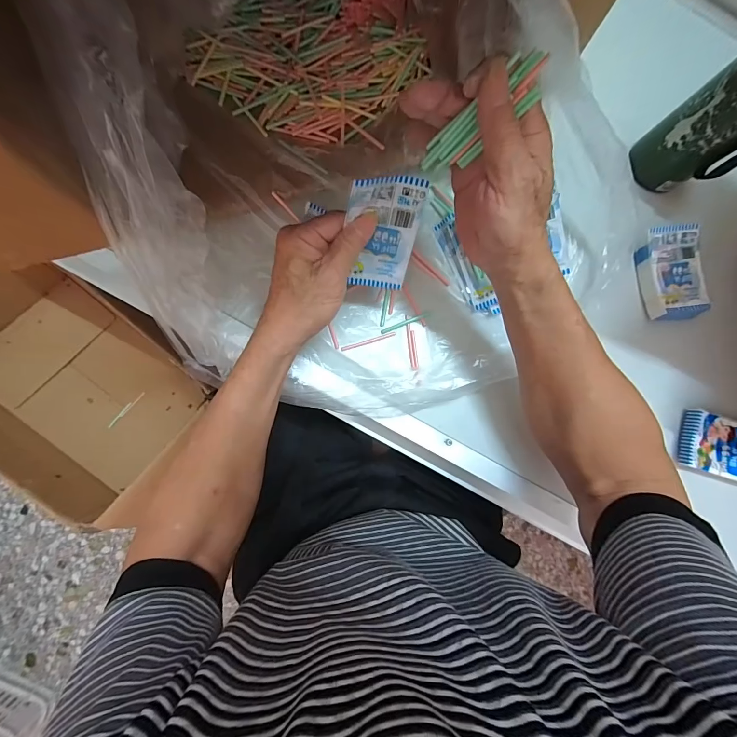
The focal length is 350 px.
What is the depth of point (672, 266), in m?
0.417
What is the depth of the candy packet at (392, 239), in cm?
30.8
